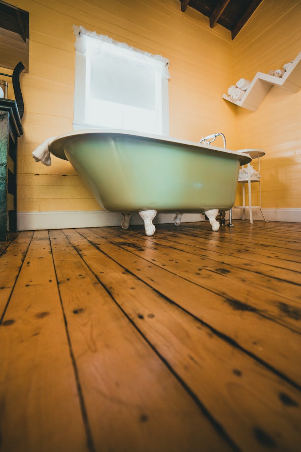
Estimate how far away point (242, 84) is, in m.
3.121
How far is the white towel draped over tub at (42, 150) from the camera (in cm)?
164.6
